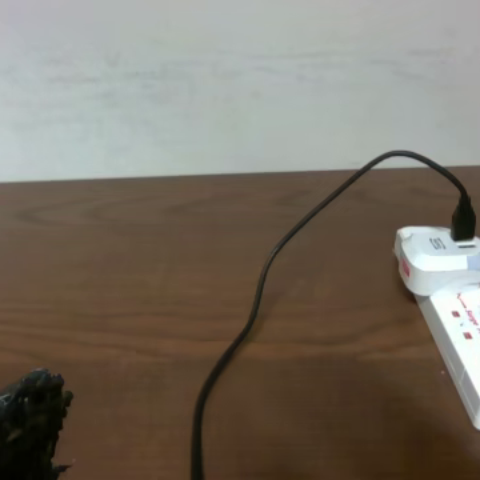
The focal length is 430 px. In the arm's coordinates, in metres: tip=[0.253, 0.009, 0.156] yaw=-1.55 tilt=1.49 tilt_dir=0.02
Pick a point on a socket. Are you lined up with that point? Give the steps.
Socket: pixel (464, 332)
Going straight down, the gripper lands: below the image
Error right in the image ≈ 0.137 m
Error up in the image ≈ 0.165 m
Image right, in the arm's axes = (cos(yaw), sin(yaw)) = (cos(-1.55), sin(-1.55)) = (0.021, -1.000)
Image up, in the arm's axes = (-sin(yaw), cos(yaw)) = (1.000, 0.021)
Move = error right × image right + error up × image up = 0.137 × (0.021, -1.000) + 0.165 × (1.000, 0.021) = (0.168, -0.134) m
Target = tip + move = (0.253, 0.009) + (0.168, -0.134) = (0.421, -0.125) m
Distance to move = √(0.168² + (-0.134)²) = 0.215 m
Lined up (within 0.02 m)? 0.215 ≥ 0.02, so no
